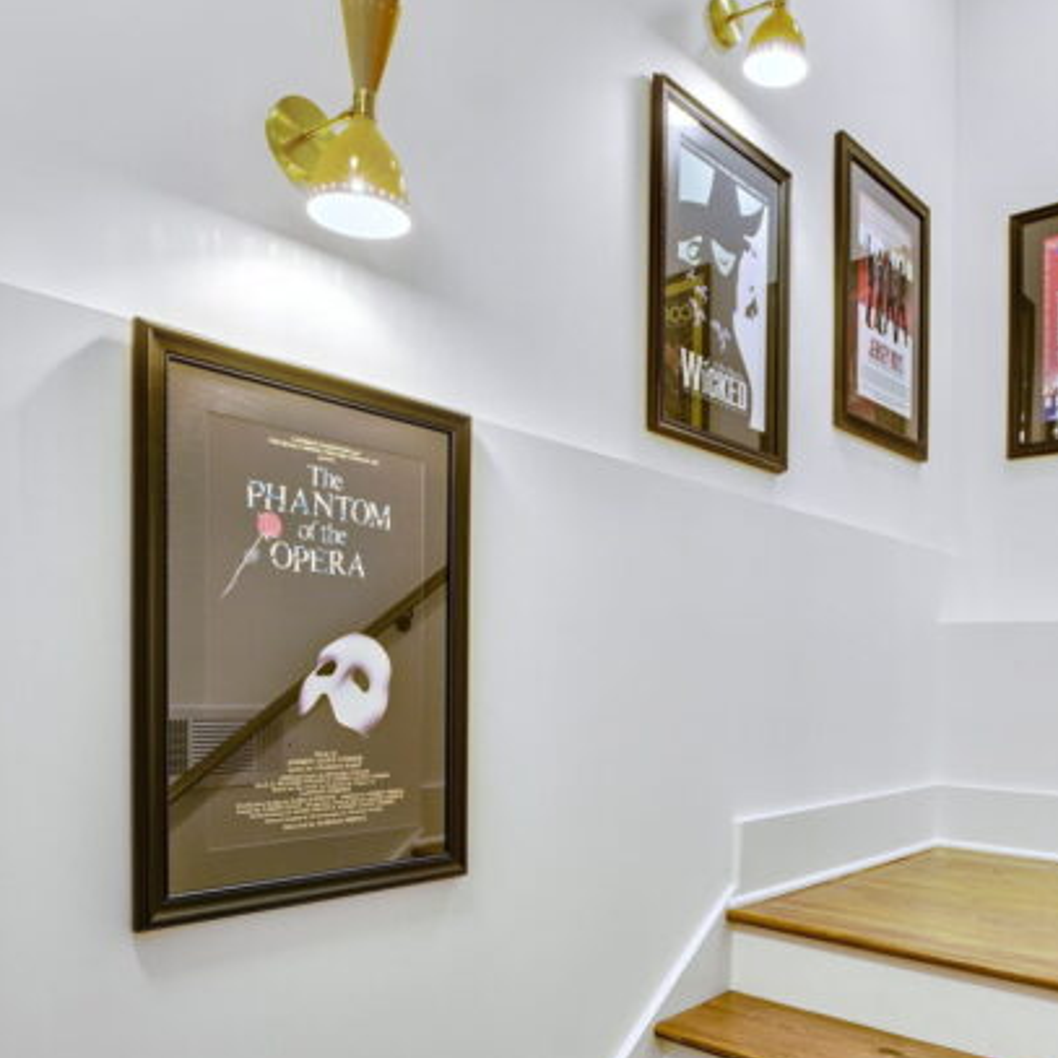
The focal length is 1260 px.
what is distance of point (284, 102) to the camera
Give it in meters.
2.06 m
Give me the direct distance from point (334, 708) to the framed poster at (292, 635). Give it in meters.
0.15 m
what depth is point (269, 503) at
Give it in meters.
2.07 m
Say how far the wall-mounted lamp at (349, 136) is from point (269, 503). Give it in meters.
0.59 m
